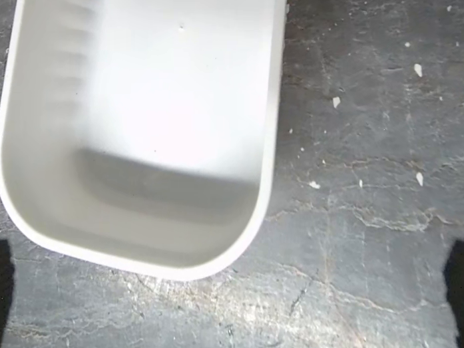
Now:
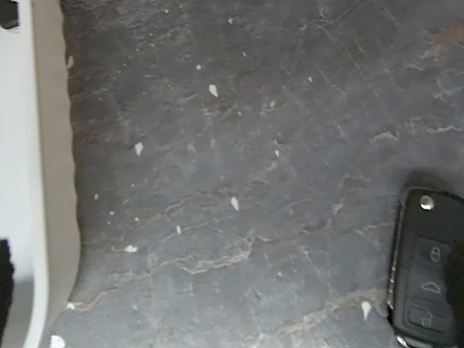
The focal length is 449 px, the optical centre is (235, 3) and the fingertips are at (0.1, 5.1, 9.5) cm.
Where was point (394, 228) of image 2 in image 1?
out of view
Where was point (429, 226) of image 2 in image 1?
out of view
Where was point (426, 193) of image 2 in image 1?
out of view
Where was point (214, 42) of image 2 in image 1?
[427, 24]
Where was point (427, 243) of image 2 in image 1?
out of view
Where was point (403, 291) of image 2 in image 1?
out of view
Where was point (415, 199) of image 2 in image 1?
out of view
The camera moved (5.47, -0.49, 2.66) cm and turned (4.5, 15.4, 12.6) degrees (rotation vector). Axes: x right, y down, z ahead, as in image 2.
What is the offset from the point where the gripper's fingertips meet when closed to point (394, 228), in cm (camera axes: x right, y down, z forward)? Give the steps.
In image 1: out of view, so can't triangulate
Estimated depth ≈ 23.2 cm
Right of the camera ≈ 8.3 cm
Down from the camera ≈ 10.9 cm
Offset = (right, down, depth) - fingertips = (8.3, 10.9, 23.2) - (0.1, 5.1, 9.5) = (8.2, 5.8, 13.7) cm
Is that point where the fingertips would close? no
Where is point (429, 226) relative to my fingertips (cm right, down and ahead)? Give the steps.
In image 1: out of view, so can't triangulate
Estimated depth ≈ 21.6 cm
Right of the camera ≈ 9.4 cm
Down from the camera ≈ 10.0 cm
Offset = (right, down, depth) - fingertips = (9.4, 10.0, 21.6) - (0.1, 5.1, 9.5) = (9.3, 4.9, 12.1) cm
Is that point where the fingertips would close? no
